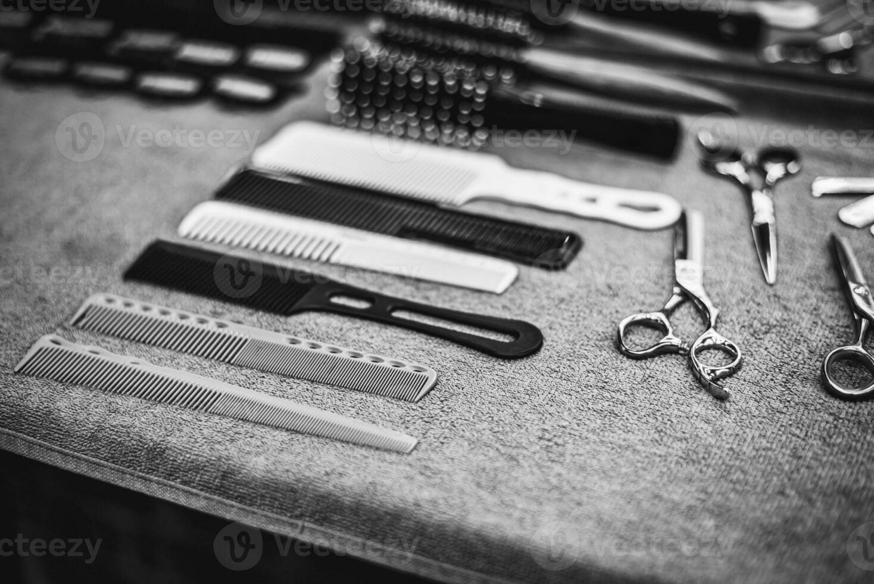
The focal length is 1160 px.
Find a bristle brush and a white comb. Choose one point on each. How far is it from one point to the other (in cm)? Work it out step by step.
Bristle brush: pixel (478, 106), depth: about 67.3 cm
White comb: pixel (451, 174), depth: about 65.3 cm
Gap in the image plane: about 4.4 cm
Depth gap = 67.3 - 65.3 = 2.0 cm
Total distance = sqrt(gap in the image plane^2 + depth gap^2) = sqrt(4.4^2 + 2.0^2) = 4.8 cm
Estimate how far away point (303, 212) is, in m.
0.63
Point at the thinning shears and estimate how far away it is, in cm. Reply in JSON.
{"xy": [677, 298], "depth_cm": 56.8}
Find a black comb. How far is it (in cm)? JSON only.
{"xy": [317, 295], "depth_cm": 58.1}
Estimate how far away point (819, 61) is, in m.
0.73
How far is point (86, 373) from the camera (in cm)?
55.0
